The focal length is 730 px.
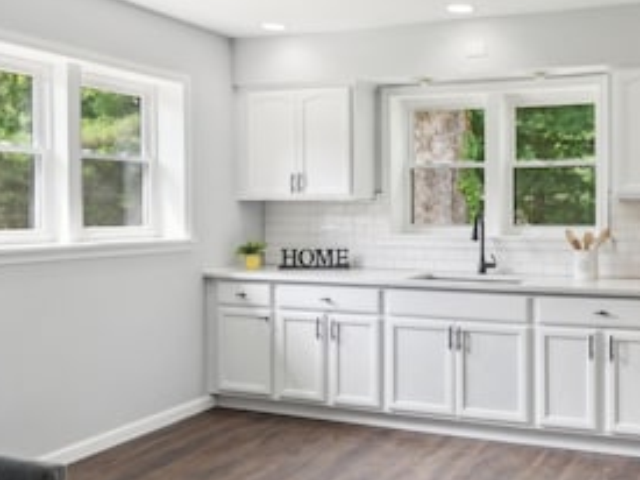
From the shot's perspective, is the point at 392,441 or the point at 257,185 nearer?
the point at 392,441

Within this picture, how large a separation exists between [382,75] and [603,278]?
6.38 ft

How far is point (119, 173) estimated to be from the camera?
472 centimetres

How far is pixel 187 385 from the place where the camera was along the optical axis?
16.4 feet

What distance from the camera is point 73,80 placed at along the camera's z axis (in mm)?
4248

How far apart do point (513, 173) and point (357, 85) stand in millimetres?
1197

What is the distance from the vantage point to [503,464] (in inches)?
148

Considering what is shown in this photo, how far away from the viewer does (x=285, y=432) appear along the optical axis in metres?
4.58

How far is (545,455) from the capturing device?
387cm

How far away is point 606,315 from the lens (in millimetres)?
3727

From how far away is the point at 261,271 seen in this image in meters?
5.17

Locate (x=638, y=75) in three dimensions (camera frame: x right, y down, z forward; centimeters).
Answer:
(182, -94, 390)

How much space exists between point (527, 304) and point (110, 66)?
106 inches

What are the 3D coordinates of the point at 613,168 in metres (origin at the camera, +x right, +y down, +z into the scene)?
(1.70, -0.41, 4.00)

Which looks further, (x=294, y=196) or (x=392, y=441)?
(x=294, y=196)

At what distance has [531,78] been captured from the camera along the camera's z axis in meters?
4.50

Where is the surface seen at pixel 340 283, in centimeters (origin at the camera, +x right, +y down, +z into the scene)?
(15, 26, 453)

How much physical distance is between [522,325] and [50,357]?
246 cm

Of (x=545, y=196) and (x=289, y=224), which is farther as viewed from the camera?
(x=289, y=224)

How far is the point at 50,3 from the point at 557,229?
3.11 metres

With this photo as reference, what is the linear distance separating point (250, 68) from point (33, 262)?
204 centimetres
